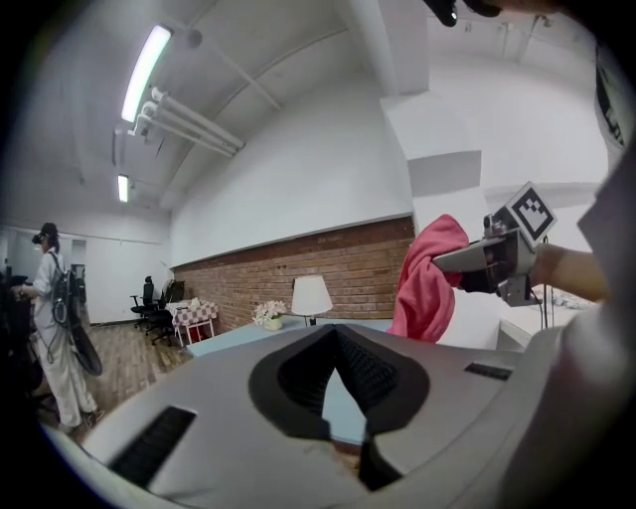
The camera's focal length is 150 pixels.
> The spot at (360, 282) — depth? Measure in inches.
Along the camera's viewing axis, the spot at (360, 282) is 39.6 in out.
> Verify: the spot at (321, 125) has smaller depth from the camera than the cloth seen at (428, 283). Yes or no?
No.
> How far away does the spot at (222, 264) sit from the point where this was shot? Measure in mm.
Seen from the camera, the spot at (222, 264) lies at a depth of 1729 mm.
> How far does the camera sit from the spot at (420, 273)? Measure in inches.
The camera is separated from the spot at (420, 273) by 7.1 in.
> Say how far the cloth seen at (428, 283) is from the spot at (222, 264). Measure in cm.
The distance of the cloth seen at (428, 283) from the spot at (222, 264) is about 215.0 cm.
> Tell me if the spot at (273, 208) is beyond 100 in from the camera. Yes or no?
No.
